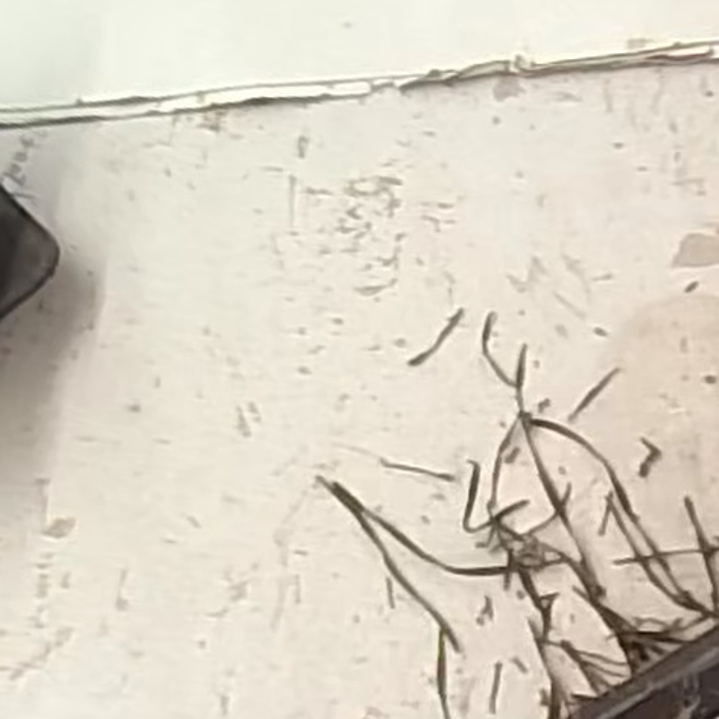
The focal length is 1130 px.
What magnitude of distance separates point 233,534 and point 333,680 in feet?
0.166

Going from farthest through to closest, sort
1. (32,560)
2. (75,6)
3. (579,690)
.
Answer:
(75,6)
(32,560)
(579,690)

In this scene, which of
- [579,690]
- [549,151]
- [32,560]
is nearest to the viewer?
[579,690]

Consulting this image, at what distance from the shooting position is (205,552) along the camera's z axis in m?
0.329

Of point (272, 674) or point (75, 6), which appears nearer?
point (272, 674)

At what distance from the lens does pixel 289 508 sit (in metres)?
0.331

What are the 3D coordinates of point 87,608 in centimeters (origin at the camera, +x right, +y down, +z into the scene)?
(-7.3, 6.6, 32.6)

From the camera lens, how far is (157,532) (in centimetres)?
33.4

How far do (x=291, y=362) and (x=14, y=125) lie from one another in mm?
152

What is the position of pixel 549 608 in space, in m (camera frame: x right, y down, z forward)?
(0.051, 0.066, 0.305)

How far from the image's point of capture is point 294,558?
1.062ft

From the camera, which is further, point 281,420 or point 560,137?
point 560,137

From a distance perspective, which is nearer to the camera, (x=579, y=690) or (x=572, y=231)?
(x=579, y=690)

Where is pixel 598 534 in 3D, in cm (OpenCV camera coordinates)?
(6.6, 4.8, 31.1)

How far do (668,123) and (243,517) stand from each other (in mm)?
194

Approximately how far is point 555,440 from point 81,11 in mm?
261

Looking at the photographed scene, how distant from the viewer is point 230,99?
41.4 centimetres

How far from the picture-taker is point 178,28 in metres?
0.435

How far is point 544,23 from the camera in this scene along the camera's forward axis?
40.7 cm

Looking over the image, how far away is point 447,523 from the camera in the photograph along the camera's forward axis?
1.053 feet

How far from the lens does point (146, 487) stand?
34.2 cm

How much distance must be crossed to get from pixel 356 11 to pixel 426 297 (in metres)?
0.134

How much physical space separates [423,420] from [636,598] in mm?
79
